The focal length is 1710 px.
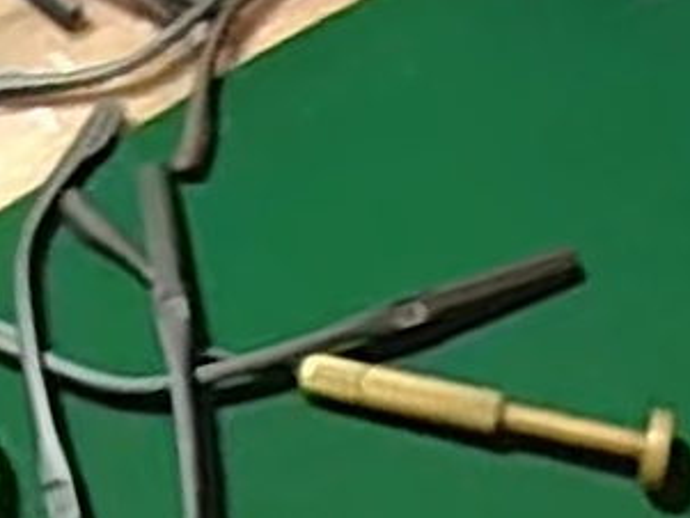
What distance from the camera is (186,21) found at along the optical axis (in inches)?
15.64

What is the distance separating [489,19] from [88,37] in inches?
3.69

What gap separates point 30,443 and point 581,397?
4.45 inches

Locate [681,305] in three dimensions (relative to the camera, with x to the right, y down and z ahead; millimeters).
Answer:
(71, 10, 367)

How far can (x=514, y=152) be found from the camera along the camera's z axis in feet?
1.26

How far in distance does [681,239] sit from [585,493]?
6.3 centimetres

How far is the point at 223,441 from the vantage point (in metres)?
0.35

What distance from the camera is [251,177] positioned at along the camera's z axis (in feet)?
1.25

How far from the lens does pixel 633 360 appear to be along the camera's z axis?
361mm

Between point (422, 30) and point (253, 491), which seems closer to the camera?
point (253, 491)

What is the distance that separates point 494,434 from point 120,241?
0.297 ft

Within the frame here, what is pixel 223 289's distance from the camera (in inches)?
14.50

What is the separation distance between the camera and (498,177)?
38.3cm

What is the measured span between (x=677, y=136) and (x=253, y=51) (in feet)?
0.32

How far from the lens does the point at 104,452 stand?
0.36 m

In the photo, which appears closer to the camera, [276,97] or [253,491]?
[253,491]

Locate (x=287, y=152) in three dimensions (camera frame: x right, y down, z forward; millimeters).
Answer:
(-13, -24, 384)

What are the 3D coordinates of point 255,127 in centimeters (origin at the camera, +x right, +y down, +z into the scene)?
(-2.0, -3.0, 38.6)

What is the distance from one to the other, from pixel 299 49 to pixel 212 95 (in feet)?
0.08

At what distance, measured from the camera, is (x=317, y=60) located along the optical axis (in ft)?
1.29

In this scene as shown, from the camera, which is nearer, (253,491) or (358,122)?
(253,491)
